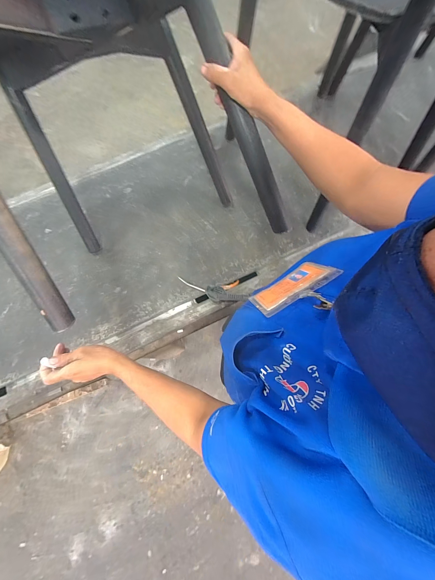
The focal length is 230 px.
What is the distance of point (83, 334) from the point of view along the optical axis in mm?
709

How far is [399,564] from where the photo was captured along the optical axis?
0.12 m

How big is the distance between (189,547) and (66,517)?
0.63 metres

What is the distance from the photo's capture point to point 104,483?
1.21 m

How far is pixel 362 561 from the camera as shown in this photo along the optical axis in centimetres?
12.9

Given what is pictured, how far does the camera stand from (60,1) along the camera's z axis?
348mm

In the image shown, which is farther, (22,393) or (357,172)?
(22,393)

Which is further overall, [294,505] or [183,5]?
[183,5]

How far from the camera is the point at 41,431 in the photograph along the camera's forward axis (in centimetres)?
128.4

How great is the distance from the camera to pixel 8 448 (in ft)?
4.14

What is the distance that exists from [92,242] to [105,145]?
159.7 centimetres

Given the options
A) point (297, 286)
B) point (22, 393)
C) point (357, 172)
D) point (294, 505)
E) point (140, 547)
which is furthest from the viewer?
point (140, 547)

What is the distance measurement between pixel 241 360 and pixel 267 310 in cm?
6.7

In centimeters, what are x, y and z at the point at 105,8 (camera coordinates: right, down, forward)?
(-17.5, -44.0, 36.7)

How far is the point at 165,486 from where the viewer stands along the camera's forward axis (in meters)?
1.20

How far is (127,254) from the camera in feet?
2.56

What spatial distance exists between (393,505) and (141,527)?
1.55 meters

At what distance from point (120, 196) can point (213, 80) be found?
59.0 centimetres

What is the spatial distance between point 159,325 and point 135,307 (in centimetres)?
9.4

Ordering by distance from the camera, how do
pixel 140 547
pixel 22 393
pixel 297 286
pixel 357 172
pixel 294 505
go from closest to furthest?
1. pixel 294 505
2. pixel 297 286
3. pixel 357 172
4. pixel 22 393
5. pixel 140 547

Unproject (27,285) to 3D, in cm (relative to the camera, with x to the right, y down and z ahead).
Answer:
(-30.1, -0.6, 37.2)

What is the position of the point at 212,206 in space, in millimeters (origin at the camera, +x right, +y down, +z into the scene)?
(-18, -291, 817)

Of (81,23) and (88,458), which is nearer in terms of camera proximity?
(81,23)
